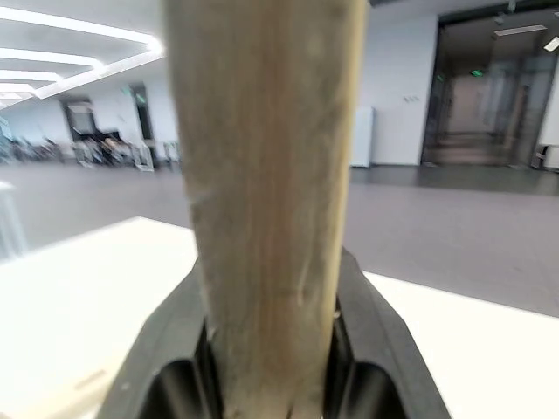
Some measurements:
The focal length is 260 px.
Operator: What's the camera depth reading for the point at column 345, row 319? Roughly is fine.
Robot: approx. 6 centimetres
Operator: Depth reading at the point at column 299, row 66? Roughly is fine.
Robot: approx. 4 centimetres
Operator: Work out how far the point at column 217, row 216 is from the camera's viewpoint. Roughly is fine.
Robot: approx. 5 centimetres
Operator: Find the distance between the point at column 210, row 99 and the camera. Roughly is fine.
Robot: approx. 5 centimetres
